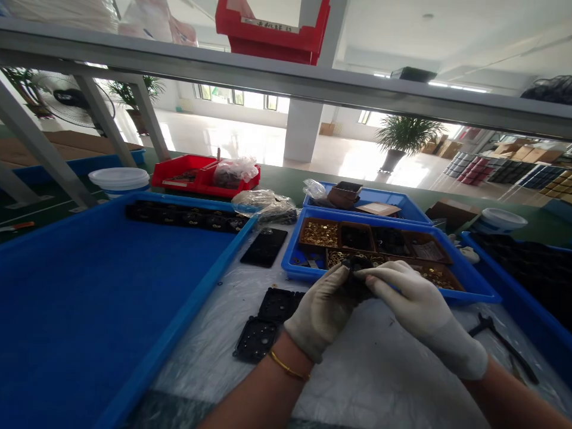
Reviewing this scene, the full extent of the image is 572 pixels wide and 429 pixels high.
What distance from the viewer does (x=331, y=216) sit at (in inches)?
22.22

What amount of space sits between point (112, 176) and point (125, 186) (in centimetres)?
4.5

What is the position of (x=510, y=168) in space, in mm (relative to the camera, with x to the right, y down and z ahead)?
(6584, -1797, 4707)

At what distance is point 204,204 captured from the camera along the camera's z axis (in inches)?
22.59

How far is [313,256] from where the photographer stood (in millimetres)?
479

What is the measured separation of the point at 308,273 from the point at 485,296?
0.363m

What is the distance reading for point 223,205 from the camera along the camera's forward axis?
0.567 m

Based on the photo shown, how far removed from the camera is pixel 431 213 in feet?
2.378

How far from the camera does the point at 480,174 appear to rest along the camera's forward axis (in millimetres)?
4185

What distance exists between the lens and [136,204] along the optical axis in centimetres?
57.7

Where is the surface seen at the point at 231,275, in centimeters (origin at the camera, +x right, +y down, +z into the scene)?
(-11.4, 17.3, 41.4)

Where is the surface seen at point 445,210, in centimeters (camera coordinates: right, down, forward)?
(65.3, -2.0, 68.9)

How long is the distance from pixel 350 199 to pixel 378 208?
113 mm

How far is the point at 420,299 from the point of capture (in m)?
0.199

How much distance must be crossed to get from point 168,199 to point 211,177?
19.9cm

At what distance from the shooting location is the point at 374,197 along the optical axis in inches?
30.49

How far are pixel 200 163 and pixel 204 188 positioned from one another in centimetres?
32.9
